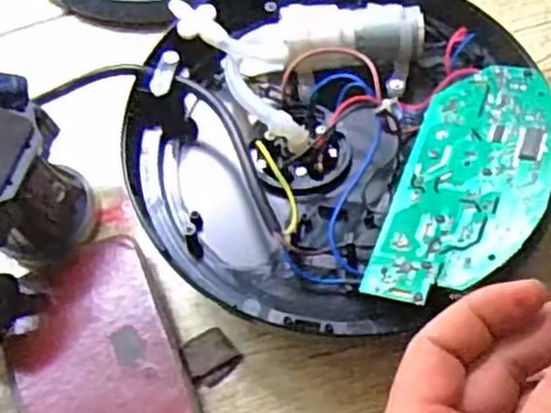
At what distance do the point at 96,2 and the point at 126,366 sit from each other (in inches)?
9.77

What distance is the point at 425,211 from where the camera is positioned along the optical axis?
14.08 inches

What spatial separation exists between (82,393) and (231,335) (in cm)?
7.6

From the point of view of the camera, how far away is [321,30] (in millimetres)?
398

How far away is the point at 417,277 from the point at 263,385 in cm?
10.1

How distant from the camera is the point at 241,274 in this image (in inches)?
14.69

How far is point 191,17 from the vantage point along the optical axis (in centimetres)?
41.5

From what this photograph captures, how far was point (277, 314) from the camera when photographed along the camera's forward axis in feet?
1.16

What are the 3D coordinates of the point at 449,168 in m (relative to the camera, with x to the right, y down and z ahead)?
(0.087, -0.019, 0.367)

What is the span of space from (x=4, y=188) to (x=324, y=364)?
0.18 meters

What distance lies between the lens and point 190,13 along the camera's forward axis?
1.367ft

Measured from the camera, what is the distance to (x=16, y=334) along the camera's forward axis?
0.41 metres

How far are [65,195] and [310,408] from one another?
17.1 centimetres

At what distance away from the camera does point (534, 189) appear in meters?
0.34

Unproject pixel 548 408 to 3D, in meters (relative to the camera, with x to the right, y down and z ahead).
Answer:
(0.080, 0.060, 0.211)

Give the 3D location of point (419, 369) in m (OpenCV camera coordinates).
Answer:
(0.050, 0.057, 0.255)

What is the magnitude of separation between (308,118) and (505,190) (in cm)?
11.8

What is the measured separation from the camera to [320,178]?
0.40 meters
